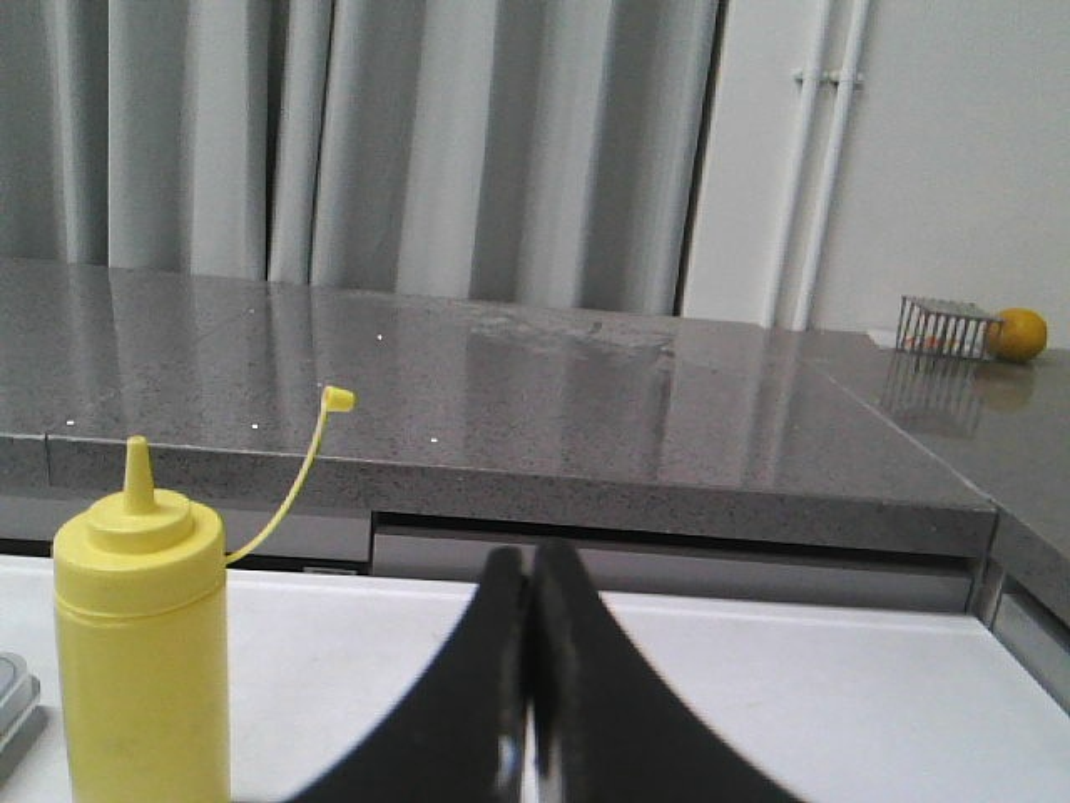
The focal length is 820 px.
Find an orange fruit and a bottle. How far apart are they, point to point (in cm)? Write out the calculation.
Orange fruit: at (1015, 335), depth ≈ 106.6 cm
Bottle: at (142, 643), depth ≈ 31.0 cm
Difference across the image ≈ 78.3 cm
Depth difference = 106.6 - 31.0 = 75.6 cm
Total distance = √(difference across the image² + depth difference²) = √(78.3² + 75.6²) = 108.8 cm
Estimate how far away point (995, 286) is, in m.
1.163
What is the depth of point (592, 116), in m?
1.114
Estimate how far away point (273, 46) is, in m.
1.115
